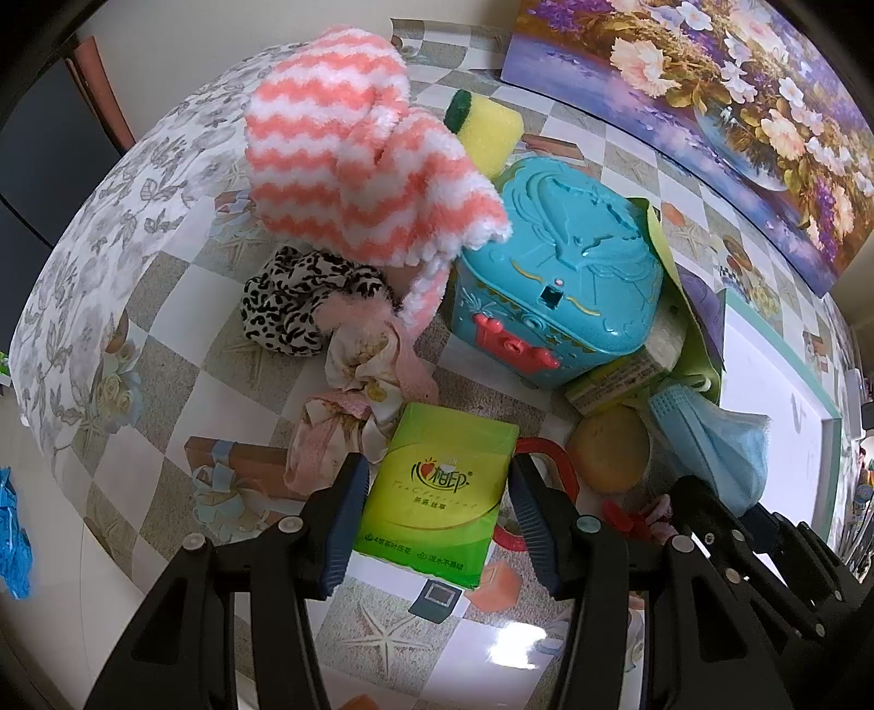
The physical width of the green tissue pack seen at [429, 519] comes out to 4.4 cm.
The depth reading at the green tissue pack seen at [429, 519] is 10.6 cm.
